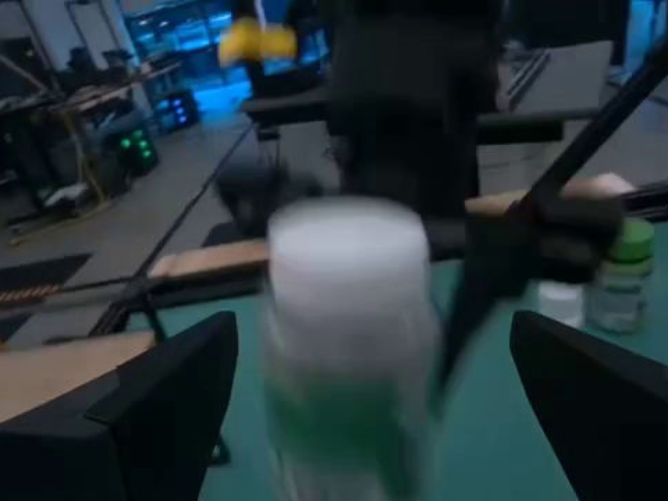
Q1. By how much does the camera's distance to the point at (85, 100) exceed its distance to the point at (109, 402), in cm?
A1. 418.8cm

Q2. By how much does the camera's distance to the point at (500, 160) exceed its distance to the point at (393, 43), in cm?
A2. 276.7cm

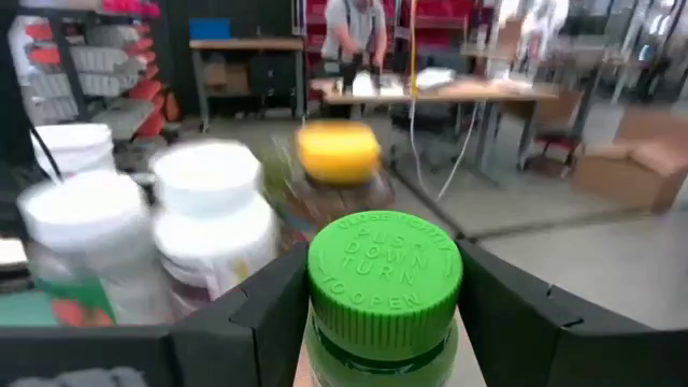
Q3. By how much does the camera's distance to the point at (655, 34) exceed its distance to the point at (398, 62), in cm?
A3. 129.0cm

